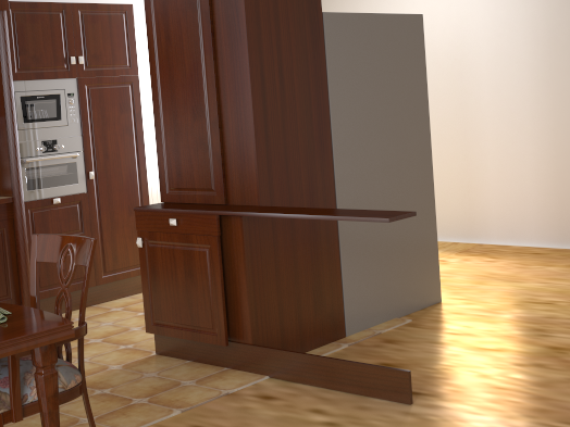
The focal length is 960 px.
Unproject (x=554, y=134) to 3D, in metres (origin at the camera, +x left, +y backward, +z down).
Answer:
(-2.06, -7.22, -0.61)

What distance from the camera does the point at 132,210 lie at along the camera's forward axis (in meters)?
6.80

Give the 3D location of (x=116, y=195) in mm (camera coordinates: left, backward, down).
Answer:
(1146, -6703, -132)

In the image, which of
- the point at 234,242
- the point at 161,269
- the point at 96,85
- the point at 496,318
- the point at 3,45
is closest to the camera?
the point at 234,242

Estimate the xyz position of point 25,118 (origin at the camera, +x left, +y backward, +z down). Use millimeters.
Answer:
(1632, -6186, -603)

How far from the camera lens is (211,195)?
4.93 metres

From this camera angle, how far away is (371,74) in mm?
5332

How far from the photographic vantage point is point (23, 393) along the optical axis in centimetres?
287

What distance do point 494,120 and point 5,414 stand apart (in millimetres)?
5496

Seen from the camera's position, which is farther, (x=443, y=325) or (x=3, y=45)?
(x=3, y=45)

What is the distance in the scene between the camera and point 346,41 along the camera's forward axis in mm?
5168

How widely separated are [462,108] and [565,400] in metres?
4.14

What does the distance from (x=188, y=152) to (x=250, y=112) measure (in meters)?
0.49

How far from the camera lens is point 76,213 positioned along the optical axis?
6.48 metres

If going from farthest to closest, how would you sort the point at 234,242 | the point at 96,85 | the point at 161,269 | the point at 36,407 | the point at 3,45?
the point at 96,85
the point at 3,45
the point at 161,269
the point at 234,242
the point at 36,407

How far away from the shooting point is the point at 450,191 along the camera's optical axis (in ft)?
26.1

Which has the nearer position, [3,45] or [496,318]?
[496,318]

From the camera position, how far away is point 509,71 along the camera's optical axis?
24.3 feet

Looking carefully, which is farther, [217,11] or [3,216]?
[3,216]

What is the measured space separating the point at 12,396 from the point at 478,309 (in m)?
3.39

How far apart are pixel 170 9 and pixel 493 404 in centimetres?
254

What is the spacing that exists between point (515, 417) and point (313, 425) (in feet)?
2.65

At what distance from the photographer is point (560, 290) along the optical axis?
5.91m
